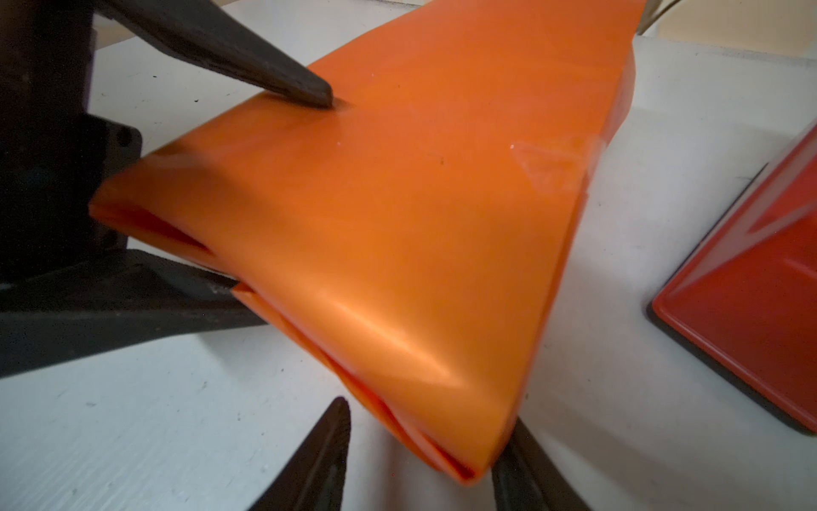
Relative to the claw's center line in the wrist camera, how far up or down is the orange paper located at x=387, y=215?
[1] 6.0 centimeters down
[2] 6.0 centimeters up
[2]
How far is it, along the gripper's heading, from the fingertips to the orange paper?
1.3 centimeters
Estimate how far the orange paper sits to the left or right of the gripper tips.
0.7 centimeters left
